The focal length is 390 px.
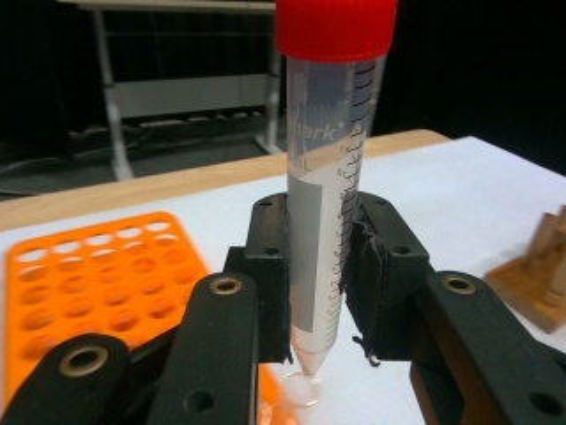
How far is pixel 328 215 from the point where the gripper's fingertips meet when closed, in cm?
3.4

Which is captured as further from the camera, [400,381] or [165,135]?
[165,135]

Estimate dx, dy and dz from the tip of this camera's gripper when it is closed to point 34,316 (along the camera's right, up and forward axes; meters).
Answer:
(-0.161, -0.055, 0.119)

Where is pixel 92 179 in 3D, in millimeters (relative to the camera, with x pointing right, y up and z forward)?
(-844, 145, 1700)

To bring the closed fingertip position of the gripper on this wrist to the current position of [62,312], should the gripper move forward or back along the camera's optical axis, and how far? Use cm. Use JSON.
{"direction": "forward", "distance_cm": 12.2}

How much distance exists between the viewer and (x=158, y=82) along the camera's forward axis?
5.490ft

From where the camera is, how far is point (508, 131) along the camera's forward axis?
1.14m

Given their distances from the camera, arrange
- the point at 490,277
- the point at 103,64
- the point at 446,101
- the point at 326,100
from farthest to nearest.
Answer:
the point at 103,64 → the point at 446,101 → the point at 490,277 → the point at 326,100

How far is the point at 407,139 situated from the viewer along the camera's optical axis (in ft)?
2.34

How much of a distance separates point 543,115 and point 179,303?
1.16 m

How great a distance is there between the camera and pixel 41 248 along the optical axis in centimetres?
28.5

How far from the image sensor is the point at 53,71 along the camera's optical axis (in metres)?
1.38

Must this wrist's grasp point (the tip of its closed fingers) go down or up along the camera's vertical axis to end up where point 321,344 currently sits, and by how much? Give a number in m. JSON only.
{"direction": "down", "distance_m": 0.030}

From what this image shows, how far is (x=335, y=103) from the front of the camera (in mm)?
66

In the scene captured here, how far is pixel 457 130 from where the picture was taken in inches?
51.65

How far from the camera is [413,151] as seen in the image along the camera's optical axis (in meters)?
0.62

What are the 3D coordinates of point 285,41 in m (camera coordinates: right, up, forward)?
(0.000, 0.028, 0.063)

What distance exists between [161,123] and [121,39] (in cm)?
58.1

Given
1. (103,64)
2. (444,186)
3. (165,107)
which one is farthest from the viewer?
(165,107)

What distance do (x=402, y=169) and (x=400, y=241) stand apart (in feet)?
1.65

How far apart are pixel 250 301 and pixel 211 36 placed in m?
2.09

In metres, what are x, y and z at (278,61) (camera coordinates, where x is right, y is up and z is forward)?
(-0.020, 0.705, 1.789)

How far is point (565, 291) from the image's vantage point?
30.9 cm

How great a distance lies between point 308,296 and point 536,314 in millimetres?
310

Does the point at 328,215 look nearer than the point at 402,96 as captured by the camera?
Yes

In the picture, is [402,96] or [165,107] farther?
[165,107]

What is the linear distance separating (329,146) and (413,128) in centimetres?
154.5
